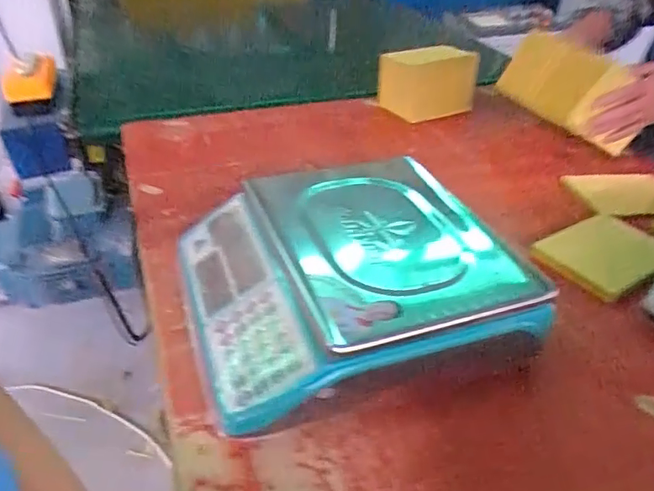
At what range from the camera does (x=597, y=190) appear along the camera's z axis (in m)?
0.852

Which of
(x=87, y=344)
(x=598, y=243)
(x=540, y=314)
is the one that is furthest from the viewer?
(x=87, y=344)

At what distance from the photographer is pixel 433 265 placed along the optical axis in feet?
1.839

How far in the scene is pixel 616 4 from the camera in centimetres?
108.8

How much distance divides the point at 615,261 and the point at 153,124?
805mm

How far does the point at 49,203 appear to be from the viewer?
4.721ft

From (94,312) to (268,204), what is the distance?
4.537 ft

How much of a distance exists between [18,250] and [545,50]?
4.580 ft

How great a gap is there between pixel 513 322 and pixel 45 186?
1.361 m

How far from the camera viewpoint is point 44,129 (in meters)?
0.941

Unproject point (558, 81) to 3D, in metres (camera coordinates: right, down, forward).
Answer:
(0.472, -0.333, 1.069)

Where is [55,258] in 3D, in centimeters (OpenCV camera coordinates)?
(-73.8, 3.5, 142.9)

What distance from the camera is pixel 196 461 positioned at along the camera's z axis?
1.449 feet

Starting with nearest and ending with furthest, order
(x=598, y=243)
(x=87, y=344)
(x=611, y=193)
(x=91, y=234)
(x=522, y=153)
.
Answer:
(x=598, y=243)
(x=611, y=193)
(x=522, y=153)
(x=91, y=234)
(x=87, y=344)

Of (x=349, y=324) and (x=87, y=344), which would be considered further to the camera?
(x=87, y=344)

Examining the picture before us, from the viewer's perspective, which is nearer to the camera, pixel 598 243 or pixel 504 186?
pixel 598 243

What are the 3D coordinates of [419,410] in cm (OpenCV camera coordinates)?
(8.5, 15.3, 48.7)

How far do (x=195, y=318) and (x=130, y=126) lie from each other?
0.566 meters

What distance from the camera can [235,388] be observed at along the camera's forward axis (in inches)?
17.92

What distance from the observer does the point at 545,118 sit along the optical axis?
3.663ft

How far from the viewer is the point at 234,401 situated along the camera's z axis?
0.446 meters

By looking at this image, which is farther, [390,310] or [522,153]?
[522,153]

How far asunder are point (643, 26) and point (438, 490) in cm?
116.1
